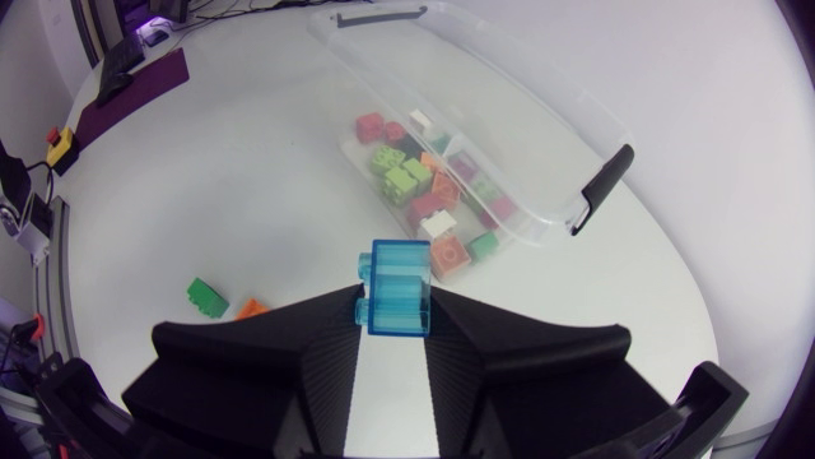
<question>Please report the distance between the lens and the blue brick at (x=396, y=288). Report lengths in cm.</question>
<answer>9.3 cm.</answer>
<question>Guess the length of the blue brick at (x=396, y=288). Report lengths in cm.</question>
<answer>3.2 cm.</answer>
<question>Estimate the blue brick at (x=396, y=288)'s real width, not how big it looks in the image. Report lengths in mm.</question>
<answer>20 mm.</answer>
